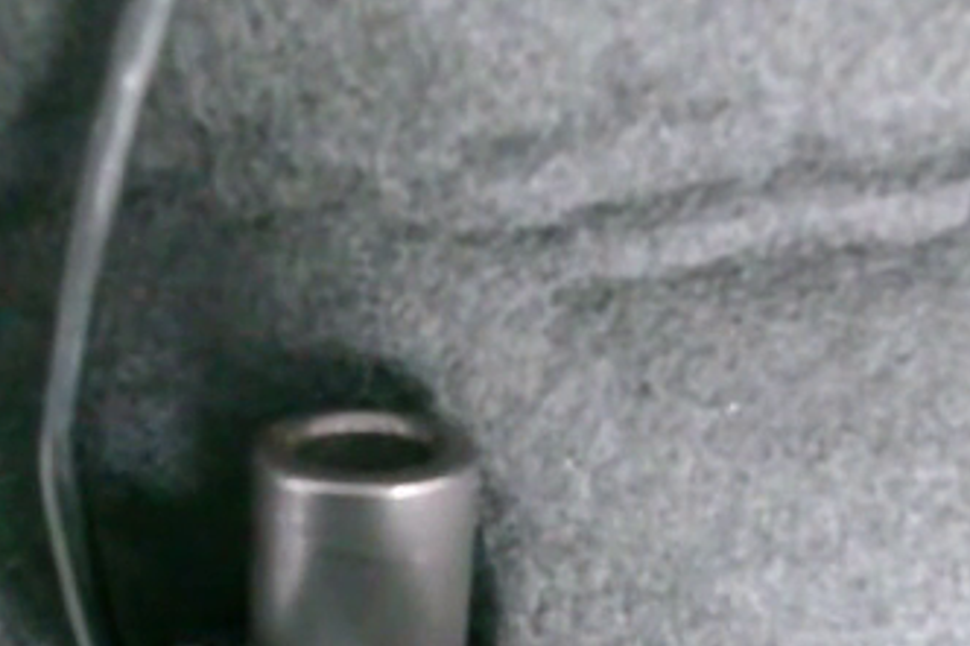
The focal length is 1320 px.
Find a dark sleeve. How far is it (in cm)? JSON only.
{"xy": [357, 621], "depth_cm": 12.0}
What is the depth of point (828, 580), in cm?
15.2
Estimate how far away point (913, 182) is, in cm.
13.9
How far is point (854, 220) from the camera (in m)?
0.140
